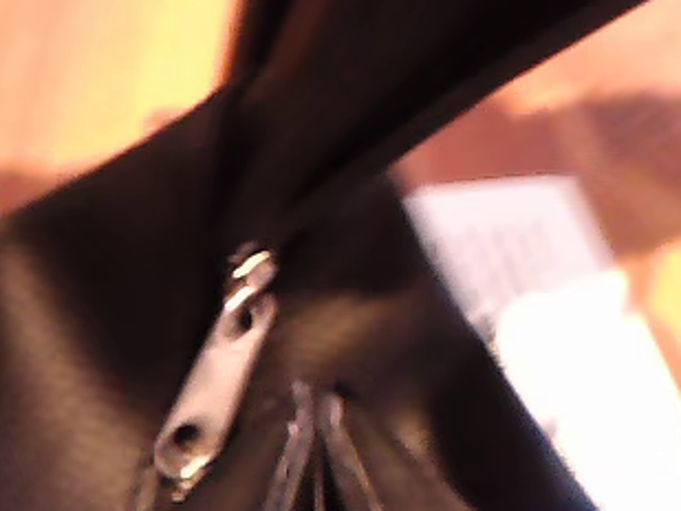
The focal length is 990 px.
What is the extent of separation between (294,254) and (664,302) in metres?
0.18

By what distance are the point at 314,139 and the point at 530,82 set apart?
219 mm

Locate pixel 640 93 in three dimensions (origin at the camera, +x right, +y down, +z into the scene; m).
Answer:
(0.103, -0.056, 0.348)

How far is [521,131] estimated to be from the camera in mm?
326

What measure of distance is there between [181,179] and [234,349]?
0.088ft

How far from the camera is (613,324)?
292mm

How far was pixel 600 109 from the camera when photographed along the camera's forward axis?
0.34m

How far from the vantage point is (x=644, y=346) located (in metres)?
0.29

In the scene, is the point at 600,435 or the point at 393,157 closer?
the point at 393,157

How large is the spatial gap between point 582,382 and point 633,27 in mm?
152

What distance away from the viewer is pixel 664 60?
360mm

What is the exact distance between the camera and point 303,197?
0.14m

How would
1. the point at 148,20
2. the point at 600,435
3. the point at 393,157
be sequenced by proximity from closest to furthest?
the point at 393,157, the point at 600,435, the point at 148,20

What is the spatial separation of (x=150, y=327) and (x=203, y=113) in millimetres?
33

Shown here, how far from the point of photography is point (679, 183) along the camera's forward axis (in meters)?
0.33

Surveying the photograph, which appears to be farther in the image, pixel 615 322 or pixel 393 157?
pixel 615 322

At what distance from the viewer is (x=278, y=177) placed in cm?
13.8

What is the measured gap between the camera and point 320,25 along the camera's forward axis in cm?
12.5

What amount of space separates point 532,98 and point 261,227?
0.21 metres

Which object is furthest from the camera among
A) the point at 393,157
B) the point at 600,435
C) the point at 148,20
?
the point at 148,20

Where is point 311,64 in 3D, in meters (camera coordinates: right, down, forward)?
(-0.004, -0.025, 0.127)

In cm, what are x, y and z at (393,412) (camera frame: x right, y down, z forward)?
(0.8, 2.4, 15.6)

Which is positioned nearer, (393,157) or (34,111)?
(393,157)
